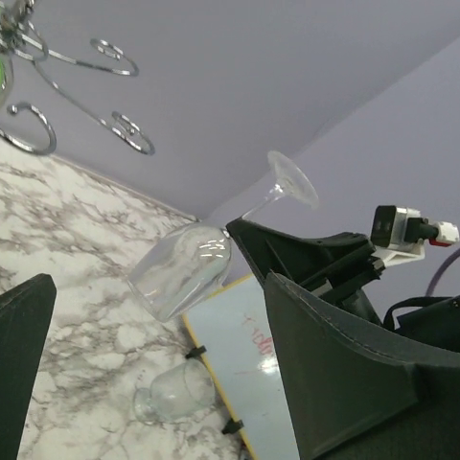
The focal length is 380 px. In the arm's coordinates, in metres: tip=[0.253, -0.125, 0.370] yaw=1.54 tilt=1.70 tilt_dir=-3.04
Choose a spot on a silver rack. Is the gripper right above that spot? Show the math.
Silver rack: at (14, 37)
Where the gripper would land: left of the image
Error right in the image ≈ -0.109 m, after correcting for the viewing angle (in raw pixels, the point is right of the landing spot)
Error up in the image ≈ 0.173 m
Image right, in the arm's axes = (cos(yaw), sin(yaw)) = (cos(1.54), sin(1.54)) = (0.031, 1.000)
Image up, in the arm's axes = (-sin(yaw), cos(yaw)) = (-1.000, 0.031)
Move = error right · image right + error up · image up = -0.109 · (0.031, 1.000) + 0.173 · (-1.000, 0.031) = (-0.176, -0.104) m
Goal = tip + move = (0.253, -0.125) + (-0.176, -0.104) = (0.077, -0.229) m
Distance to move = √((-0.176)² + (-0.104)²) = 0.204 m
Lined up (within 0.02 m)? 0.204 ≥ 0.02, so no
